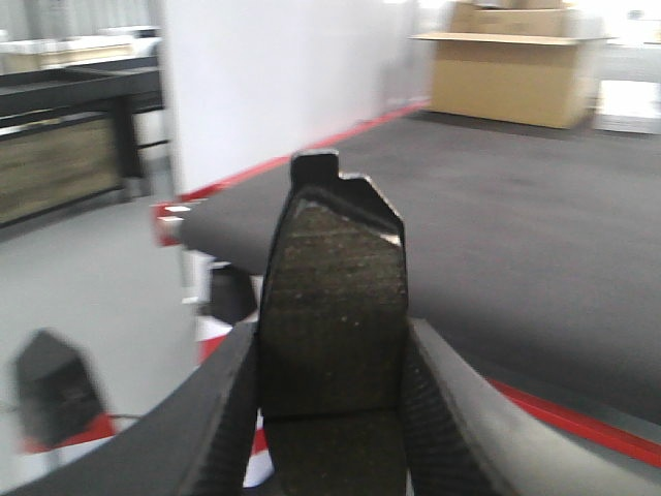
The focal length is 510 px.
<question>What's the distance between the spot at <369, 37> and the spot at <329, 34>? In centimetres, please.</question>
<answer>17.4 centimetres</answer>
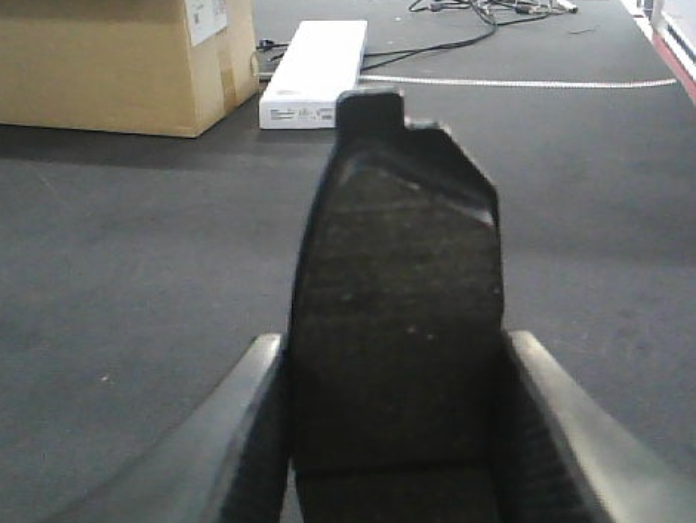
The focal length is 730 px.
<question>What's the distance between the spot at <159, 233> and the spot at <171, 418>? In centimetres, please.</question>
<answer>30.0 centimetres</answer>
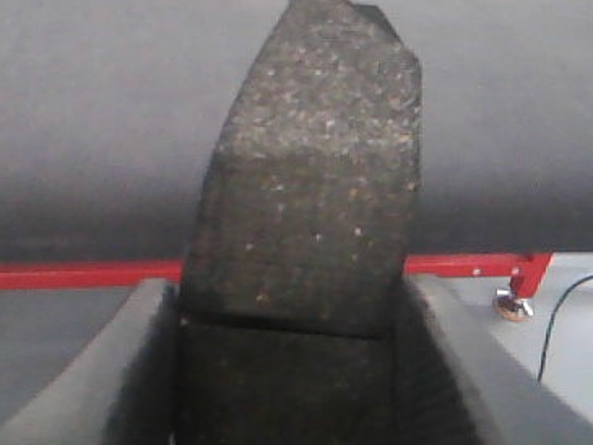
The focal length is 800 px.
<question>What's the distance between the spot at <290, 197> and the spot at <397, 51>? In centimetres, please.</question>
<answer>3.8 centimetres</answer>
